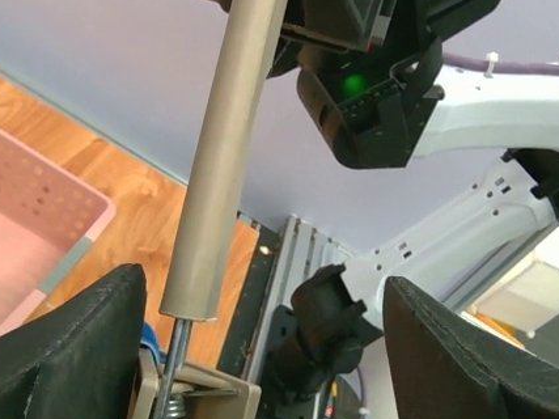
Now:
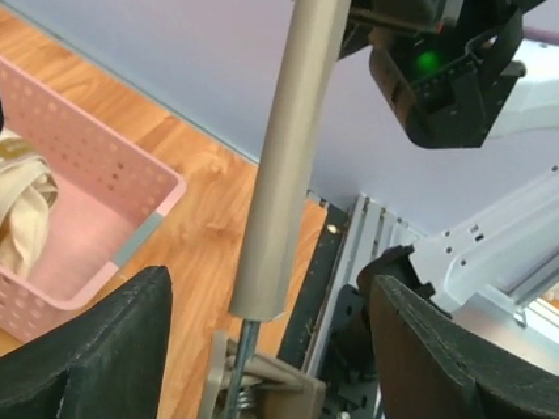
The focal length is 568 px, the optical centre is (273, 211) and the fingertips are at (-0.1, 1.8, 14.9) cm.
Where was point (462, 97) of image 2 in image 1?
[387, 118]
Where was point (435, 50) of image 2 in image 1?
[361, 73]
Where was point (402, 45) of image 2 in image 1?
[330, 66]
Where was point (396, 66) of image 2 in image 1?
[323, 87]
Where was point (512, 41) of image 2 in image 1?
[432, 66]
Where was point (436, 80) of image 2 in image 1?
[362, 102]
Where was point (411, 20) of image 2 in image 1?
[341, 37]
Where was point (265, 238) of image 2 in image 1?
[199, 234]
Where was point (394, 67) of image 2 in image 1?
[322, 89]
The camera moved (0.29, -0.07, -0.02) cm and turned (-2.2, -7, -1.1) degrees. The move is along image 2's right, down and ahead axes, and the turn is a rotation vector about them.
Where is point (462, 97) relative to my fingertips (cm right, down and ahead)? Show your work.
In image 1: (387, 118)
Lens distortion: small
Corrected for the turn = (387, 118) rotated by (2.2, 7, 1.1) degrees = (465, 95)
Disparity in x = 465 - 462 = 3 px, too small to triangulate
Depth by eye ≈ 32.2 cm
Right of the camera = (x - centre x) · depth / focal length = (462 - 273) · 32.2 / 568 = 10.7 cm
Down from the camera = (y - centre y) · depth / focal length = (97 - 211) · 32.2 / 568 = -6.5 cm
From the fingertips = (right, down, depth) - fingertips = (10.7, -6.5, 32.2) - (-0.1, 1.8, 14.9) = (10.8, -8.3, 17.3) cm
Between the fingers? no
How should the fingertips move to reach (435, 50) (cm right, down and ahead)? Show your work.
In image 1: (361, 73)
Lens distortion: small
Corrected for the turn = (361, 73) rotated by (2.2, 7, 1.1) degrees = (438, 48)
Disparity in x = 438 - 435 = 3 px, too small to triangulate
Depth by eye ≈ 31.2 cm
Right of the camera = (x - centre x) · depth / focal length = (435 - 273) · 31.2 / 568 = 8.9 cm
Down from the camera = (y - centre y) · depth / focal length = (50 - 211) · 31.2 / 568 = -8.8 cm
From the fingertips = (right, down, depth) - fingertips = (8.9, -8.8, 31.2) - (-0.1, 1.8, 14.9) = (9.0, -10.6, 16.3) cm
Between the fingers? no
